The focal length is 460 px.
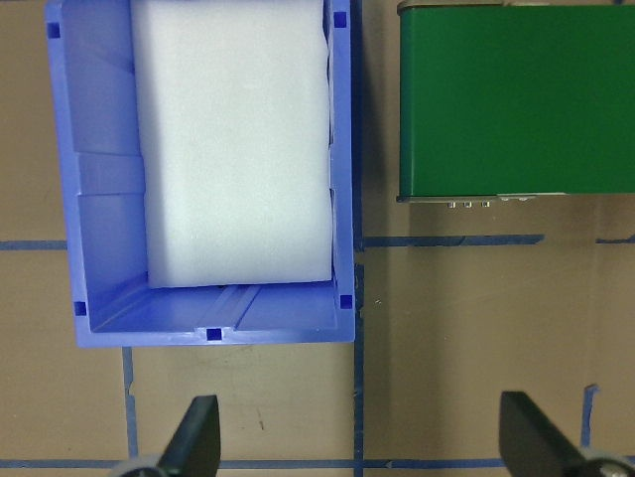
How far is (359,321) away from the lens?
473 mm

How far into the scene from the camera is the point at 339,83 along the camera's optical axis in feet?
1.022

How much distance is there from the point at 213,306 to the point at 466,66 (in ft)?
0.936

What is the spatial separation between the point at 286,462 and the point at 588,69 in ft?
1.551

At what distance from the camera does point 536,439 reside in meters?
0.116

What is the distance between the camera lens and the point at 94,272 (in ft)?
1.133

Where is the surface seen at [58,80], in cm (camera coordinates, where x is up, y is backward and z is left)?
(10.9, -31.7, 18.3)

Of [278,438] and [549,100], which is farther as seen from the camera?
[278,438]

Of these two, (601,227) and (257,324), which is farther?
(601,227)

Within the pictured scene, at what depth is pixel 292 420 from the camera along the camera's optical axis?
491 mm

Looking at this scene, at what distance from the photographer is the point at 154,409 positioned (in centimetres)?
49.3

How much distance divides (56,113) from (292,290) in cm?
23.5

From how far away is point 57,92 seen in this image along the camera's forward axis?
31.8 cm

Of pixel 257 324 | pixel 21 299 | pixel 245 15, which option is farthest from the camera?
pixel 21 299

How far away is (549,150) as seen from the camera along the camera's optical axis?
37.4 centimetres

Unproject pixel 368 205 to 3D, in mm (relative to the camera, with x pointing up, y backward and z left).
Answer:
(33, -454, -46)

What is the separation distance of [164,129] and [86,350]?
0.820 feet

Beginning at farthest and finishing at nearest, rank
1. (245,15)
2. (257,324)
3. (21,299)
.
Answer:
(21,299) → (245,15) → (257,324)

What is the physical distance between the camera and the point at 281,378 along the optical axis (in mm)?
484

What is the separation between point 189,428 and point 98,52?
33.8 centimetres

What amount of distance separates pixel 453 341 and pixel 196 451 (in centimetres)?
39.7

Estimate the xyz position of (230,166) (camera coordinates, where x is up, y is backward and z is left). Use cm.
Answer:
(6.7, -42.3, 8.4)

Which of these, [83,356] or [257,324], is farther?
[83,356]
